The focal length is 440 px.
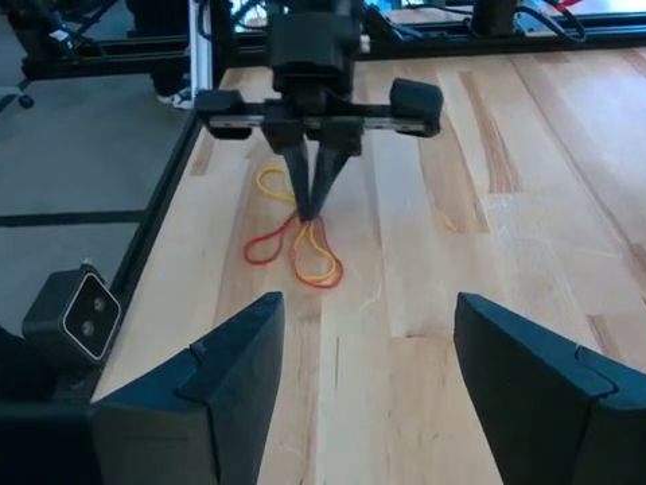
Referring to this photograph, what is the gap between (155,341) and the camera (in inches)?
11.66

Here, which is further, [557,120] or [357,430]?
[557,120]

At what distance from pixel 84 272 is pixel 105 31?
1.624ft

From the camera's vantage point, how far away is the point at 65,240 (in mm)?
1520

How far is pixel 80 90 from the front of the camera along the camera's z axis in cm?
233.9

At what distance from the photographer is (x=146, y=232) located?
37.0 cm

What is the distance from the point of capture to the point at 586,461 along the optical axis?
2.38 inches

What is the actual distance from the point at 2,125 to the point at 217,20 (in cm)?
214.1

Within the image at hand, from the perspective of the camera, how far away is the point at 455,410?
249mm

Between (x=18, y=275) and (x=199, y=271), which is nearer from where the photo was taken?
(x=199, y=271)

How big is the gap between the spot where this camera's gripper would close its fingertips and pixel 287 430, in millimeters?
169

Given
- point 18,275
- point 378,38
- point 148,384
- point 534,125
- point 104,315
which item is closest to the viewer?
point 148,384

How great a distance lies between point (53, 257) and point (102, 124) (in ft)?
2.814

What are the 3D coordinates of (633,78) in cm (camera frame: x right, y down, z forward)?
(36.4, -19.2, 49.8)

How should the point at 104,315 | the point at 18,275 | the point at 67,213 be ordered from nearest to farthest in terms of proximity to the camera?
the point at 104,315 → the point at 18,275 → the point at 67,213

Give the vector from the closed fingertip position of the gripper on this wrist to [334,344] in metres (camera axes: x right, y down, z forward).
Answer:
(-0.006, 0.048, 0.176)

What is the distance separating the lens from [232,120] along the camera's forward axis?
0.340 m

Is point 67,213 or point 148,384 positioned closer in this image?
point 148,384

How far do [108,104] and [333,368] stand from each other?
2336 mm

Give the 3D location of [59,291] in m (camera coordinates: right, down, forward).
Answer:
(-0.155, 0.029, 0.261)

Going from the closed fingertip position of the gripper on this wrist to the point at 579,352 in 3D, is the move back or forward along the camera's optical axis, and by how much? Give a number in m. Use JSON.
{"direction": "back", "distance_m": 0.035}

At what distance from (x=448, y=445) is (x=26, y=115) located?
8.491 feet

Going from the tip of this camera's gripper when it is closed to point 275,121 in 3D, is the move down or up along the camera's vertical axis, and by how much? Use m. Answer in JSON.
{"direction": "up", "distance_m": 0.105}

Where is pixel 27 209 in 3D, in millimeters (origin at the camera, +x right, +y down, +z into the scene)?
(-1101, -123, 1656)

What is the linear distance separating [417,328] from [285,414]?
0.329ft

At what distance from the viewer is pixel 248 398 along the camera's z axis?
0.076 meters

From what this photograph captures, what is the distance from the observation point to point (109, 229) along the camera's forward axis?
153.8 cm
